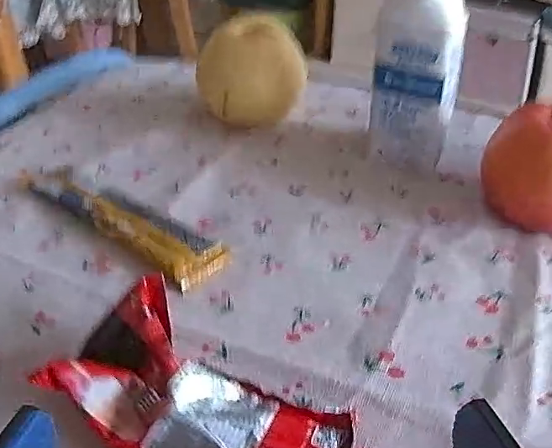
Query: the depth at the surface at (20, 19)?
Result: 127.7 centimeters
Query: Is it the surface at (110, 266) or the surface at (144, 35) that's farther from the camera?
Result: the surface at (144, 35)
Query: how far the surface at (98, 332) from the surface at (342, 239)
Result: 13.2 centimeters
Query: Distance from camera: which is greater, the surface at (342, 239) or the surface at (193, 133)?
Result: the surface at (193, 133)
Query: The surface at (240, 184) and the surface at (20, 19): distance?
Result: 132.9 centimeters
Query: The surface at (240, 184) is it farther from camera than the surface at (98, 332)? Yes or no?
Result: yes
